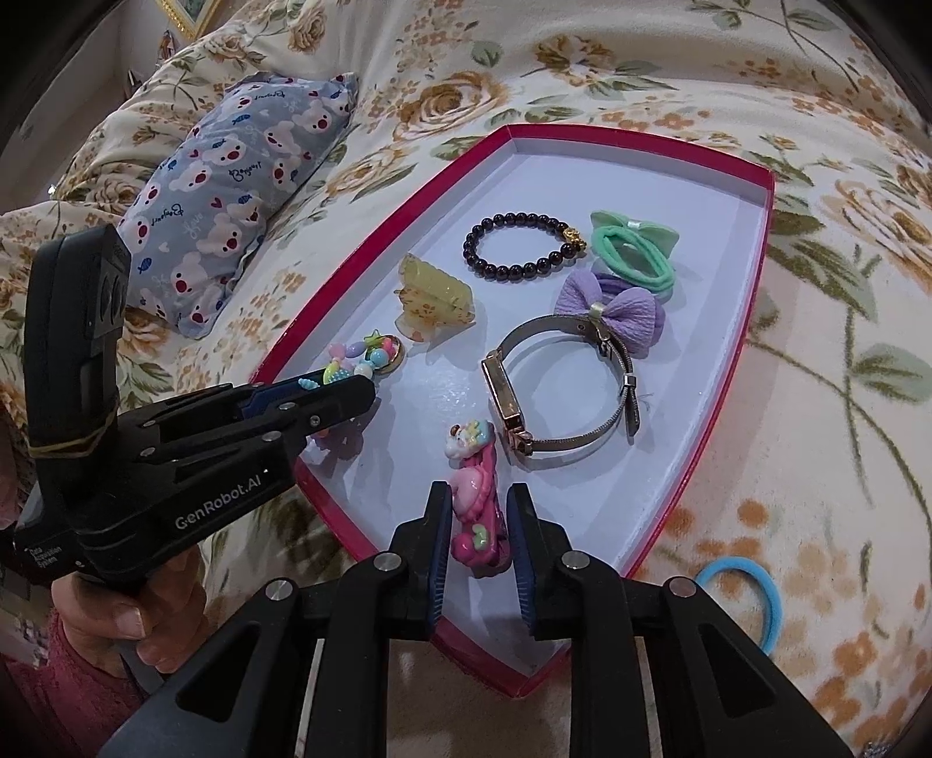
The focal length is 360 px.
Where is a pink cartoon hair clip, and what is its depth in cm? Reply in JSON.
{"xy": [483, 548], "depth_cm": 10.9}
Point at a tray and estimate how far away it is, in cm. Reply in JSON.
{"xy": [613, 493], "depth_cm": 11.7}
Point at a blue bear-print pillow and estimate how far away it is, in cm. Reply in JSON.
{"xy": [192, 230], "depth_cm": 36.0}
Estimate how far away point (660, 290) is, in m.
0.140
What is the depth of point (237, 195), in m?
0.397
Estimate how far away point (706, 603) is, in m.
0.057
